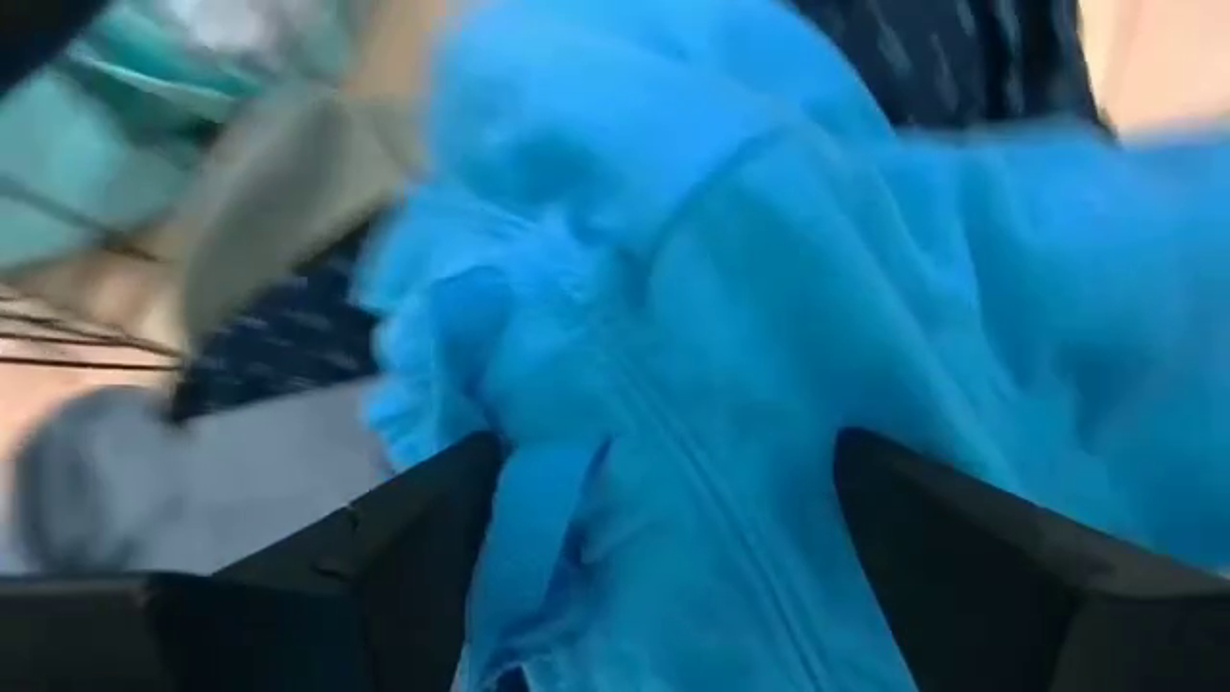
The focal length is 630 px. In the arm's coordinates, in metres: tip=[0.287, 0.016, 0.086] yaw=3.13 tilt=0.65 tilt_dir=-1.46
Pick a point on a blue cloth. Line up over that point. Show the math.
Blue cloth: at (731, 329)
Where the gripper would land: (676, 461)
Offset right in the picture ≈ 0.010 m
Offset up in the picture ≈ 0.020 m
Picture right, in the arm's axes = (cos(yaw), sin(yaw)) = (cos(3.13), sin(3.13)) = (-1.000, 0.012)
Picture up, in the arm's axes = (-sin(yaw), cos(yaw)) = (-0.012, -1.000)
Move = offset right · picture right + offset up · picture up = 0.010 · (-1.000, 0.012) + 0.020 · (-0.012, -1.000) = (-0.010, -0.020) m
Goal = tip + move = (0.287, 0.016) + (-0.010, -0.020) = (0.277, -0.004) m
Distance to move = √((-0.010)² + (-0.020)²) = 0.022 m
Lined up before moving (within 0.02 m)? 0.022 ≥ 0.02, so no
